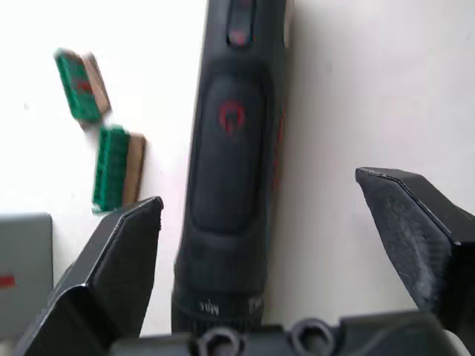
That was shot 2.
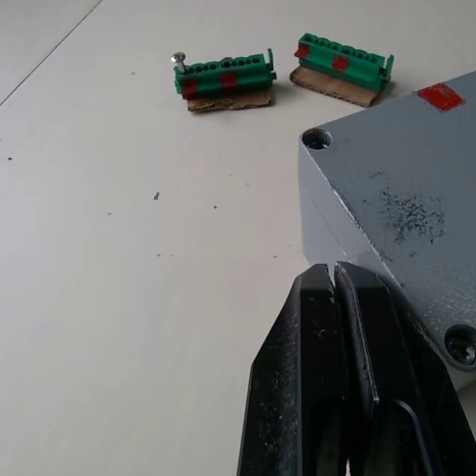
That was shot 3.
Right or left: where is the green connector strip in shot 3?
right

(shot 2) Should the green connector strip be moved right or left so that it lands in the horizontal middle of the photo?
right

